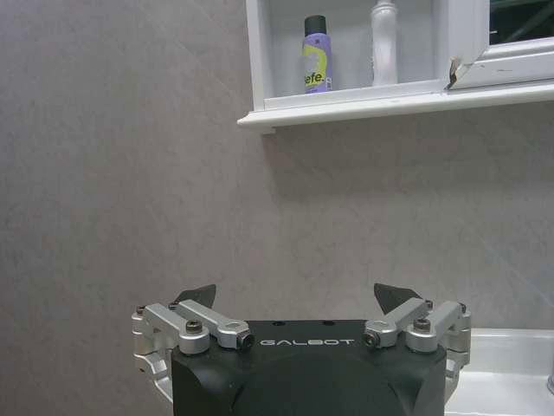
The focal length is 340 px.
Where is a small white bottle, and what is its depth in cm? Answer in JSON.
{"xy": [383, 13], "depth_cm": 48.3}
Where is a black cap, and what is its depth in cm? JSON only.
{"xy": [314, 23], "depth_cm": 50.8}
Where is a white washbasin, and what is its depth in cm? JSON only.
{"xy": [503, 383], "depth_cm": 52.8}
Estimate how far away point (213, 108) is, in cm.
62.6
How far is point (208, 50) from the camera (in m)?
0.613
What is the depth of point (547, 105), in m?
0.514
